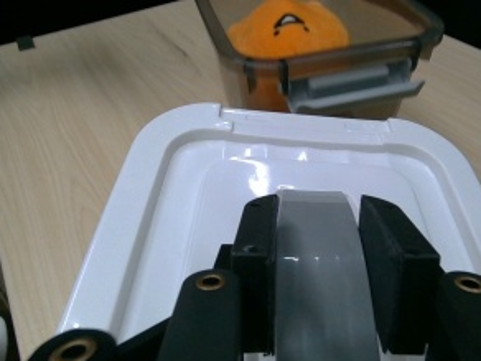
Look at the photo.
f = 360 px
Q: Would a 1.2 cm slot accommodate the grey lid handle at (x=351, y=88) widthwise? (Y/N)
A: N
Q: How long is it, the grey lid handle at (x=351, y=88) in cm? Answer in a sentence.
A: Lengthwise, the grey lid handle at (x=351, y=88) comes in at around 8.5 cm.
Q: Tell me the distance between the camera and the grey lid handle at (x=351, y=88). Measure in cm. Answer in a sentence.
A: The image puts the grey lid handle at (x=351, y=88) at a depth of 23.8 cm.
